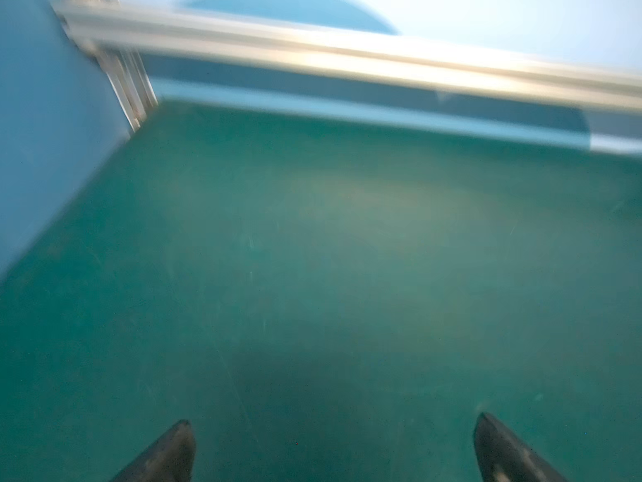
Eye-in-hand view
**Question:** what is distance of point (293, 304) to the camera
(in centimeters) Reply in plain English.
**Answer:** The z-distance from the camera to point (293, 304) is 20.7 cm.

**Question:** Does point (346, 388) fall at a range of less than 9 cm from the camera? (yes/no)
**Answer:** no

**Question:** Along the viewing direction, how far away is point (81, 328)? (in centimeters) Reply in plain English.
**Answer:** Point (81, 328) sits 18.7 cm from the camera.

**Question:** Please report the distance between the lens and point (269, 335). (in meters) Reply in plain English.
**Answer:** Point (269, 335) is at a depth of 0.190 m.

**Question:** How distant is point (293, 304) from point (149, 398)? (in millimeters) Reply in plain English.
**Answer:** Going straight from point (149, 398) to point (293, 304) covers 102 mm.

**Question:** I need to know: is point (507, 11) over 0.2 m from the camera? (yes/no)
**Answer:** yes

